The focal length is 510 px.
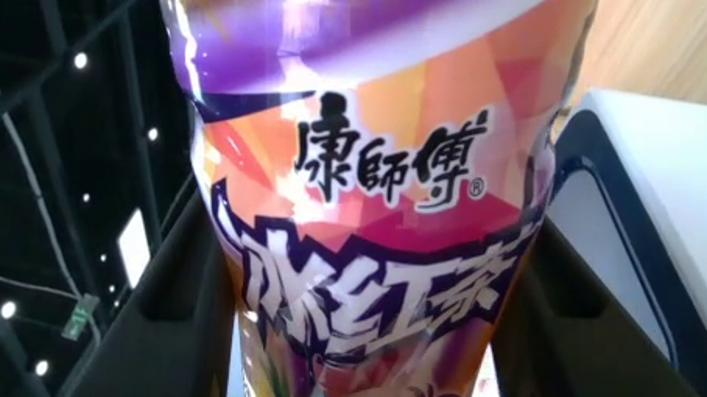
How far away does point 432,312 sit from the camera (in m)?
0.082

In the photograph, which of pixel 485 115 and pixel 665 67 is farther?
pixel 665 67

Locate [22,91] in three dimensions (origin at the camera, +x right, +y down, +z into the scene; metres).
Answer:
(-2.188, -0.709, 3.160)

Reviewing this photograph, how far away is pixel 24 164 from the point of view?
3.346 meters

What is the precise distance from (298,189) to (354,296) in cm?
2.0

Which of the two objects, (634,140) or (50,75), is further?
(50,75)

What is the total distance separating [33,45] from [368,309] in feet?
12.639

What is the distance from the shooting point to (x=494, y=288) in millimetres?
85

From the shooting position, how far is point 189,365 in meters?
0.072

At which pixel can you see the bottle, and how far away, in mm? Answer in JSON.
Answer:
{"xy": [382, 140], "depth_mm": 64}

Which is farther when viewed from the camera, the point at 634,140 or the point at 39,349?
the point at 39,349

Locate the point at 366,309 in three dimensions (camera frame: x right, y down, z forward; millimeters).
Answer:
(2, 17, 79)

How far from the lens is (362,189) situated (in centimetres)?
6.8

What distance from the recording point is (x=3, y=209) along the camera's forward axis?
329.5 centimetres

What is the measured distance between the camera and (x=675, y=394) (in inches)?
2.84

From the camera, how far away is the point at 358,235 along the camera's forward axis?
0.234ft

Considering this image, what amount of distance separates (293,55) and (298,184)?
1.8cm

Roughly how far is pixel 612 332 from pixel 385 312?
0.114 feet
